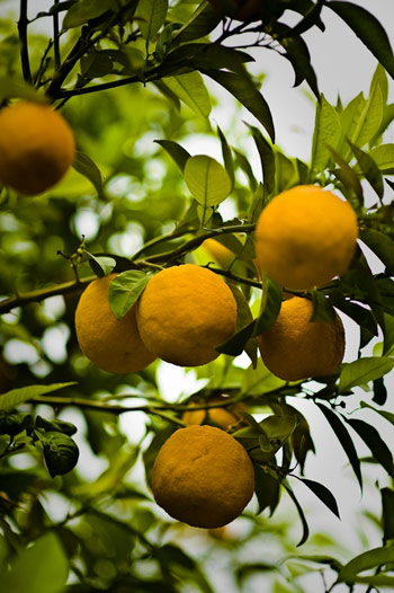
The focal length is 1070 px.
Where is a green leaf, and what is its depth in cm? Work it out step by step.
Position in the image: (343, 440)
Edge pixels: (316, 401), (361, 489)
Apparent span = sqrt((361 - 316)^2 + (489 - 401)^2) = 99 px
True span: about 8.5 cm
Distance from the camera = focal length * true span / apparent span = 1070 * 8.5 / 99 = 91.9 cm
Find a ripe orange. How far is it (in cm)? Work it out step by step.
Position in the image: (305, 237)
Edge pixels: (269, 275), (341, 200)
Apparent span = sqrt((341 - 269)^2 + (275 - 200)^2) = 104 px
True span: about 6.6 cm
Distance from the camera = focal length * true span / apparent span = 1070 * 6.6 / 104 = 67.9 cm
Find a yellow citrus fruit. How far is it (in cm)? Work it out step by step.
Position in the image: (203, 477)
Edge pixels: (166, 442), (241, 512)
Apparent span = sqrt((241 - 166)^2 + (512 - 442)^2) = 103 px
True span: about 7.9 cm
Distance from the camera = focal length * true span / apparent span = 1070 * 7.9 / 103 = 82.1 cm
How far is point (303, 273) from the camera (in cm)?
68.0
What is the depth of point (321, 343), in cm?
81.6
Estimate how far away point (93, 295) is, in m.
0.845
